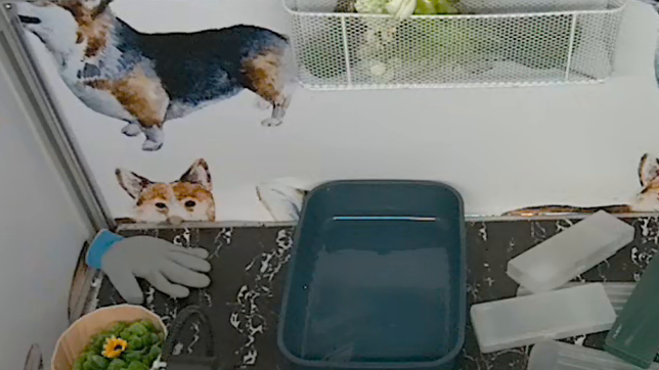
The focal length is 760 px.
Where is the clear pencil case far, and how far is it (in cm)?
(547, 261), 113.9 cm
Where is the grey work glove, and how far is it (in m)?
(134, 262), 1.185 m
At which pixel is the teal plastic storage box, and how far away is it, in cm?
(374, 279), 115.9 cm
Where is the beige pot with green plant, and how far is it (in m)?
(97, 350), 0.932 m
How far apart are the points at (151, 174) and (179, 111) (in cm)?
14.0
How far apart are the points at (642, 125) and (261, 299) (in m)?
0.633
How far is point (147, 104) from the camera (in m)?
1.115
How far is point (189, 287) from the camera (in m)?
1.145
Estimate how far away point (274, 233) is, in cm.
122.8
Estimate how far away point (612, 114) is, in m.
1.153
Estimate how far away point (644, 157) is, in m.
1.210
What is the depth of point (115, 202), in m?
1.242
